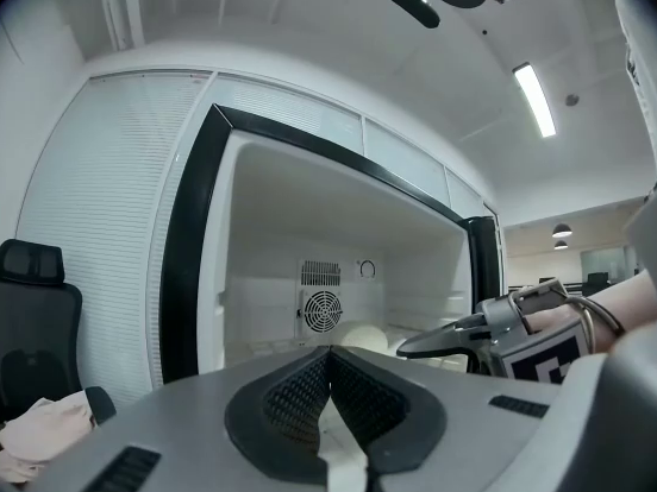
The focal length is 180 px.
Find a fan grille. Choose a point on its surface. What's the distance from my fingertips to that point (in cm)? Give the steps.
Where the fingertips would meet: pixel (341, 342), depth ~ 11.0 cm
Fan grille: pixel (320, 311), depth ~ 33.6 cm
Forward = object depth - fingertip depth = 33.6 - 11.0 = 22.6 cm
Right of the fingertips ~ -2.5 cm
Down from the fingertips ~ 4.6 cm
Distance = sqrt(forward**2 + right**2 + down**2) = sqrt(22.6**2 + (-2.5)**2 + 4.6**2) = 23.2 cm
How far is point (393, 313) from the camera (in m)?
0.40
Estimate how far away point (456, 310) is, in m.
0.28
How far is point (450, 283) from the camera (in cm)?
28.9
